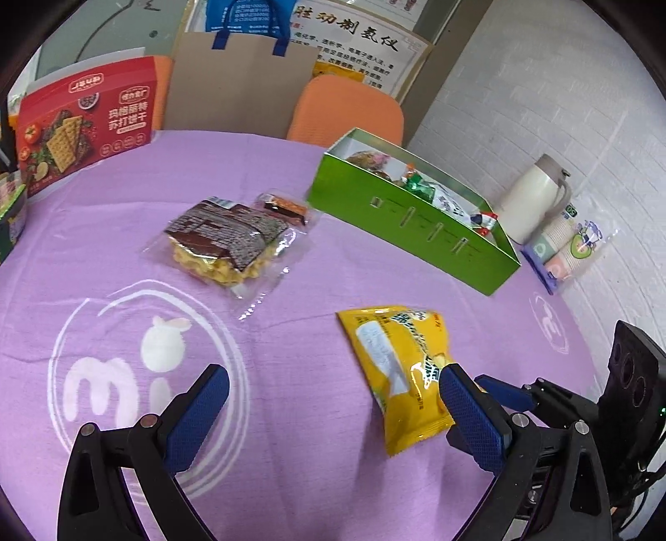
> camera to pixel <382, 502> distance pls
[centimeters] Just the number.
12.1
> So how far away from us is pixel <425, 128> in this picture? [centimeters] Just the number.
93.4
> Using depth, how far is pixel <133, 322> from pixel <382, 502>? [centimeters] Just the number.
20.1
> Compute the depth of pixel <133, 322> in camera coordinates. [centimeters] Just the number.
13.4
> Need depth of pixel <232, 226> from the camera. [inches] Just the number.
6.8
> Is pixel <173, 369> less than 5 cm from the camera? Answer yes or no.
No
